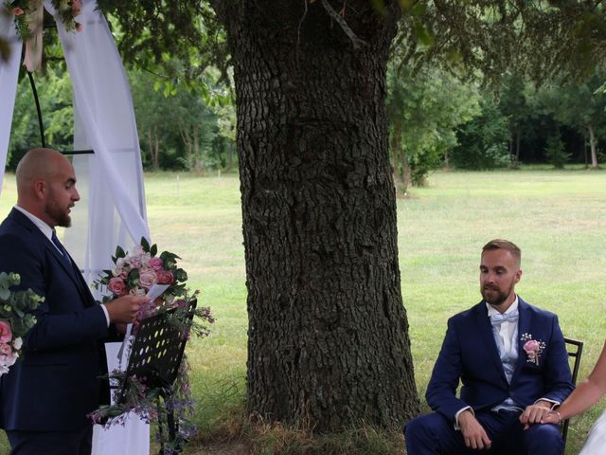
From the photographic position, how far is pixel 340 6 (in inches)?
200

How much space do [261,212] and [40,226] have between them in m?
2.12

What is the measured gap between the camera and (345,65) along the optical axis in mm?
5129

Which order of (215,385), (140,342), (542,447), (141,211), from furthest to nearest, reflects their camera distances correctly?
1. (215,385)
2. (141,211)
3. (542,447)
4. (140,342)

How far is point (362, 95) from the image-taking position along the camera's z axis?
5.19 metres

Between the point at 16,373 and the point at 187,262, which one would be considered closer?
the point at 16,373

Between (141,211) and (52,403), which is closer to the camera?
(52,403)

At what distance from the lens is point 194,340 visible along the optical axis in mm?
9820

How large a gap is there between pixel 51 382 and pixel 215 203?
28171 millimetres

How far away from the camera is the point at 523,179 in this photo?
43062 millimetres

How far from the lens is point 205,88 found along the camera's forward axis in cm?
924

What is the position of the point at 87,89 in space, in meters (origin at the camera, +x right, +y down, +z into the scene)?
(-1.12, -0.71, 4.32)

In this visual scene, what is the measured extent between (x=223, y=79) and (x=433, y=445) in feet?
15.8

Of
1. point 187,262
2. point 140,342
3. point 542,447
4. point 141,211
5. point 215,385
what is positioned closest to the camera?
point 140,342

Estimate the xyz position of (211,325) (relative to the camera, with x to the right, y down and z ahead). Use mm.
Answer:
(-1151, 1235, 10484)

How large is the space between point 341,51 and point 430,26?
1469 millimetres

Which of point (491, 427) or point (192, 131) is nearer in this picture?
point (491, 427)

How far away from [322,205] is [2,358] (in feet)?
8.74

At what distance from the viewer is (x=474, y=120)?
190 ft

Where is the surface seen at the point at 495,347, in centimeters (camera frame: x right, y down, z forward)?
(93, 58, 400)

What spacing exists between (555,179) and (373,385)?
127 feet

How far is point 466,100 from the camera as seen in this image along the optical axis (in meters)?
28.0

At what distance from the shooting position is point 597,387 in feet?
11.2
